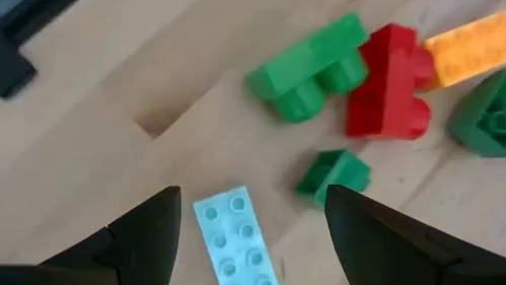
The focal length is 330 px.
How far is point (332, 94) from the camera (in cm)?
20.6
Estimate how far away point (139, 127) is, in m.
0.190
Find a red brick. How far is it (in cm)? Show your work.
Position in the image: (389, 81)
Edges: (387, 137), (394, 23)
Size in pixels = sqrt((394 - 387)^2 + (137 - 23)^2) = 114 px
Real size: about 6.4 cm
Depth = focal length * real size / size in pixels = 330 * 6.4 / 114 = 18.5 cm
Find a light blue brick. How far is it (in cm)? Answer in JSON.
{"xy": [238, 247], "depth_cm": 18.3}
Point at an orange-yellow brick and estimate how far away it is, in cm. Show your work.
Position in the image: (476, 47)
Edges: (459, 27), (477, 74)
Size in pixels = sqrt((477 - 459)^2 + (74 - 27)^2) = 50 px
Real size: about 3.1 cm
Depth = focal length * real size / size in pixels = 330 * 3.1 / 50 = 20.5 cm
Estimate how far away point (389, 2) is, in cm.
21.6
